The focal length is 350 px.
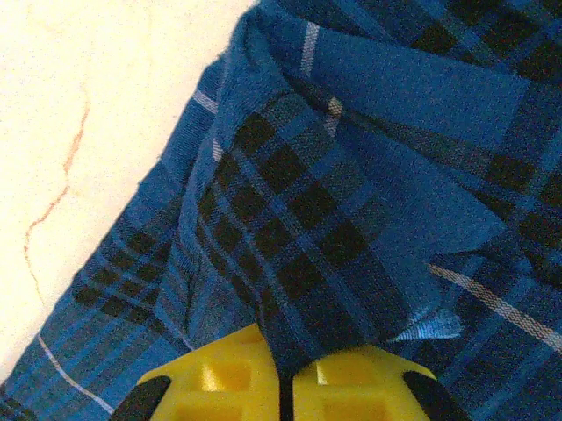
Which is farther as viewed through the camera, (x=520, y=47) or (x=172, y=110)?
(x=172, y=110)

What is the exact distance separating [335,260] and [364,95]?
4.0 centimetres

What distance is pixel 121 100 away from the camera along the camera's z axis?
105mm

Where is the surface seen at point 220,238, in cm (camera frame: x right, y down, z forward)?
(-1.5, 0.7, 8.3)

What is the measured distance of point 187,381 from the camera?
0.062 metres

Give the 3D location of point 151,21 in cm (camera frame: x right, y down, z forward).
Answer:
(-3.6, -5.2, 9.4)

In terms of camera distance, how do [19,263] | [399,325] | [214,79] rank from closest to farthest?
[399,325] → [214,79] → [19,263]

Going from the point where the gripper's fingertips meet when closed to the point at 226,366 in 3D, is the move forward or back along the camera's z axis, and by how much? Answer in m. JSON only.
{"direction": "back", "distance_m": 0.023}

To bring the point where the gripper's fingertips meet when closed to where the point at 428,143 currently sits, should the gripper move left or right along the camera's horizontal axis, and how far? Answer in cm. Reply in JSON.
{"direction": "right", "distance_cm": 3.2}

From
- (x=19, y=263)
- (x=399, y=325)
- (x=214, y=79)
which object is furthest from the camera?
(x=19, y=263)

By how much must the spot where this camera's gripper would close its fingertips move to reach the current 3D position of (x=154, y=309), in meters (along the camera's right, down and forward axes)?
(-0.048, 0.001, 0.032)

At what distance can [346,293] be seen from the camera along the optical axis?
0.224 ft

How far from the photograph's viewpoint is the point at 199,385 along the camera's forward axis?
6.3 centimetres

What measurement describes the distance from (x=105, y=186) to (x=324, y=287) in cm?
8.7

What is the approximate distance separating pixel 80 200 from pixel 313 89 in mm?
93

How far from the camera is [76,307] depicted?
0.134 meters

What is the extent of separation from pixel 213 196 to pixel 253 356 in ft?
0.121

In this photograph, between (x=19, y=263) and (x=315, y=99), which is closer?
(x=315, y=99)

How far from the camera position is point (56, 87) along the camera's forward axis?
108mm

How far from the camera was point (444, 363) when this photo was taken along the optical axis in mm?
86

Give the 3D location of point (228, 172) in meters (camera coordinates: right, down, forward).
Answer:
(-0.012, -0.009, 0.079)

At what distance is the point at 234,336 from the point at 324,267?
28 millimetres

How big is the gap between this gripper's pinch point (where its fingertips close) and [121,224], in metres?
0.066

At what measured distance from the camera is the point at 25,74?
4.27 inches

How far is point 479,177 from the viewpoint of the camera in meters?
0.078

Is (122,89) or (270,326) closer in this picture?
(270,326)

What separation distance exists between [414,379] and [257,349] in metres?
0.031
